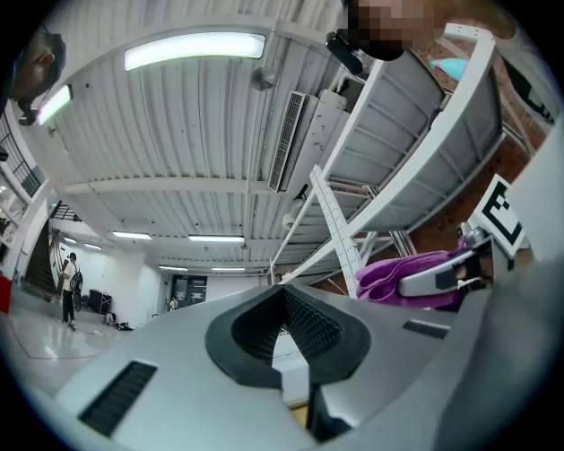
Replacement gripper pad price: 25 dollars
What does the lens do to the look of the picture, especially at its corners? The wide fisheye lens bends straight lines and leaves the corners dark.
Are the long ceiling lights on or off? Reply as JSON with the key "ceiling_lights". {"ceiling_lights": "on"}
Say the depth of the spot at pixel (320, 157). Approximately 148 cm
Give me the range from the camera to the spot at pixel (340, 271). Approximately 152 cm
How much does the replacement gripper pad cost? 25 dollars
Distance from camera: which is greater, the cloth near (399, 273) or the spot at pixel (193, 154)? The spot at pixel (193, 154)
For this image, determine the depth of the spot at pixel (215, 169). Approximately 183 cm
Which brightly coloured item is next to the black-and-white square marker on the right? the purple item
